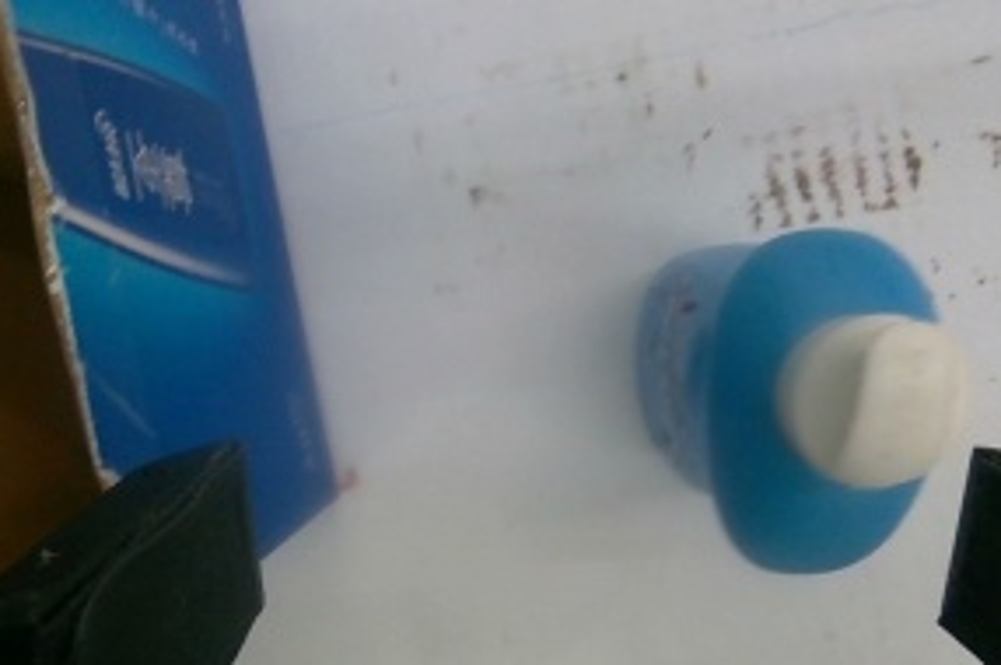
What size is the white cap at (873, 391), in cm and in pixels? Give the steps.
True size ≈ 3.2 cm
Opposite edges: (873, 316), (873, 488)
Apparent size = 488 - 316 = 172 px
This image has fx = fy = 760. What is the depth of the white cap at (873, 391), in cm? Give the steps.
Distance from the camera = focal length · true size / apparent size = 760 · 3.2 / 172 = 14.1 cm
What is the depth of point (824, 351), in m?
0.142
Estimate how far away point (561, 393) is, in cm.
33.1
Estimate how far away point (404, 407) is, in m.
0.335
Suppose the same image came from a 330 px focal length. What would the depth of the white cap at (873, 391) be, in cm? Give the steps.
Distance from the camera = focal length · true size / apparent size = 330 · 3.2 / 172 = 6.1 cm
